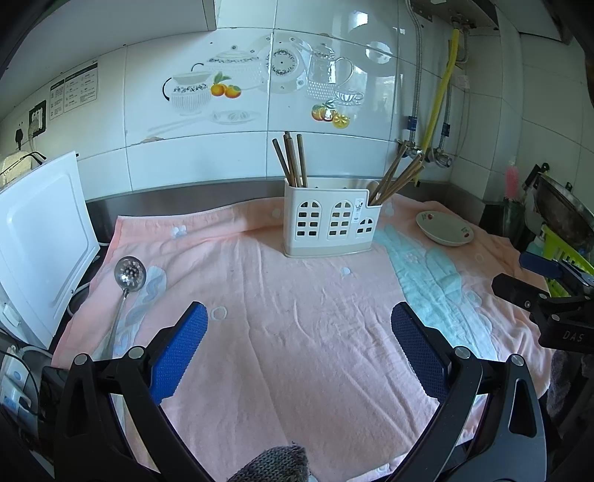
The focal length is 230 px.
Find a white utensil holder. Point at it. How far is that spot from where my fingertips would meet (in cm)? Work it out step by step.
Where the fingertips would meet: at (298, 299), depth ≈ 13.1 cm
White utensil holder: at (329, 216), depth ≈ 41.0 cm
Ahead = object depth − fingertip depth = 41.0 − 13.1 = 27.9 cm
Right of the fingertips ≈ 5.4 cm
Down from the fingertips ≈ -7.7 cm
Straight-line distance = √(ahead² + right² + down²) = √(27.9² + 5.4² + (-7.7)²) = 29.4 cm
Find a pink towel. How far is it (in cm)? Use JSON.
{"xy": [300, 357], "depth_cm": 26.0}
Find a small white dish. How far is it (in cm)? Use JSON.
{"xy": [446, 230], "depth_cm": 57.1}
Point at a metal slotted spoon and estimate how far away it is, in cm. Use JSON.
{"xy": [129, 271], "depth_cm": 31.4}
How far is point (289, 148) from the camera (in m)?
0.312
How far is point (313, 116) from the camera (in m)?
0.467
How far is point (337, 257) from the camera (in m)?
0.456
